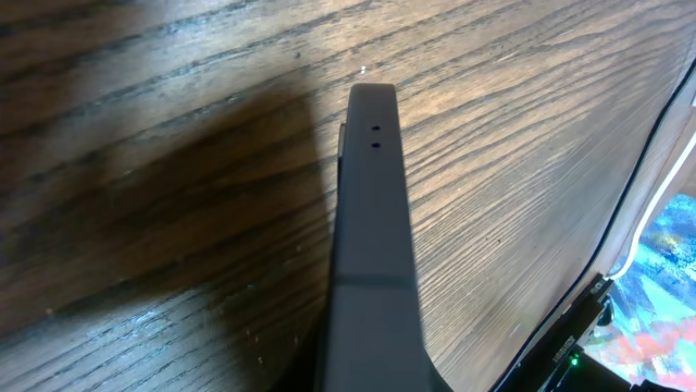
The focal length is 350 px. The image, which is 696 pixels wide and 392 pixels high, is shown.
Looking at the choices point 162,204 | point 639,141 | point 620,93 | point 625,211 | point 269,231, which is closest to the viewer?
point 162,204

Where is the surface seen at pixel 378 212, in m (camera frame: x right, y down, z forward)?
(0.005, 0.003, 0.062)

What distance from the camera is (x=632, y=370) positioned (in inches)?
39.39

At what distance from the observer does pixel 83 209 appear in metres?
0.064

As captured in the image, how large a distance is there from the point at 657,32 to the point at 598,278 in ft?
1.237

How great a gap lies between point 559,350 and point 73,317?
469 millimetres

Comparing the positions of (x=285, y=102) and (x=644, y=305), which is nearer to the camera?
(x=285, y=102)

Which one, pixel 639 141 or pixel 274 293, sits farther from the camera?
pixel 639 141

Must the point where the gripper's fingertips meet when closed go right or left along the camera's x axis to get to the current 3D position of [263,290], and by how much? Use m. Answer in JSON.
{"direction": "left", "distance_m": 0.023}

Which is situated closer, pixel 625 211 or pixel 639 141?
pixel 639 141

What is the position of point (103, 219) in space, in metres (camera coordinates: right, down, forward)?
(-0.047, 0.004, 0.066)

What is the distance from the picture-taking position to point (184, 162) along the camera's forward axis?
0.072m

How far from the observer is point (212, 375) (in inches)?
4.03

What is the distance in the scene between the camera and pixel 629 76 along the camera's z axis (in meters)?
0.220

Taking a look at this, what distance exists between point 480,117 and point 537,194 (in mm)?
100

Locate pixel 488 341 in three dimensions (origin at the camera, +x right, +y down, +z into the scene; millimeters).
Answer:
(109, 113, 275)

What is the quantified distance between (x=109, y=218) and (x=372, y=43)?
0.231ft

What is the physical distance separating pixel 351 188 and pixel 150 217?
0.137 ft

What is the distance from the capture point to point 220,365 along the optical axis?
4.02 inches

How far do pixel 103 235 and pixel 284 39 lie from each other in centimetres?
5.3

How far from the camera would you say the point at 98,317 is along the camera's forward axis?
74 millimetres

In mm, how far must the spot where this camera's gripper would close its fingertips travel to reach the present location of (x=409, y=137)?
58

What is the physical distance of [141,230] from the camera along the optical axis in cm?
7.2

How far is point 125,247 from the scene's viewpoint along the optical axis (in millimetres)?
71

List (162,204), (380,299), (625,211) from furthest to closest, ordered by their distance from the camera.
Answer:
(625,211) > (162,204) > (380,299)

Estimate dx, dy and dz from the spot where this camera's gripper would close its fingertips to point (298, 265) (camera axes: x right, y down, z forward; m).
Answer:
(-0.014, -0.014, 0.009)

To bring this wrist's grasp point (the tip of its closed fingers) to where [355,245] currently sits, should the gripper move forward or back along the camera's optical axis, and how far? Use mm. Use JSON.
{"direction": "back", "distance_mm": 38}
